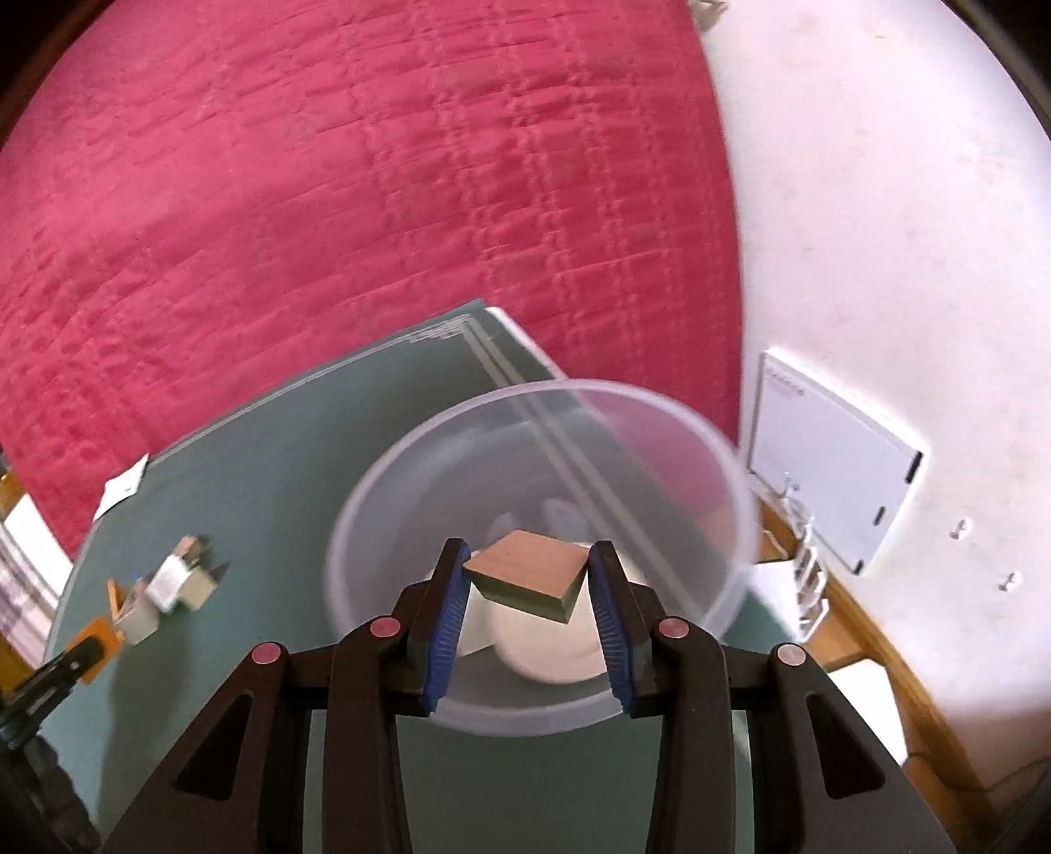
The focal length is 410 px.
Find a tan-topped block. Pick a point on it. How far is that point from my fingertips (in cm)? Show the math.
Where the fingertips would meet: at (530, 557), depth ~ 12.9 cm
Tan-topped block: at (526, 575), depth ~ 11.0 cm
Forward = object depth - fingertip depth = 11.0 - 12.9 = -1.9 cm
Right of the fingertips ~ -0.1 cm
Down from the fingertips ~ 0.0 cm
Straight-line distance = sqrt(forward**2 + right**2 + down**2) = sqrt((-1.9)**2 + (-0.1)**2 + 0.0**2) = 1.9 cm
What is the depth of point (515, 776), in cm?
12.7
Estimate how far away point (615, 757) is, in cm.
12.6
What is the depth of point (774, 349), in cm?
69.4
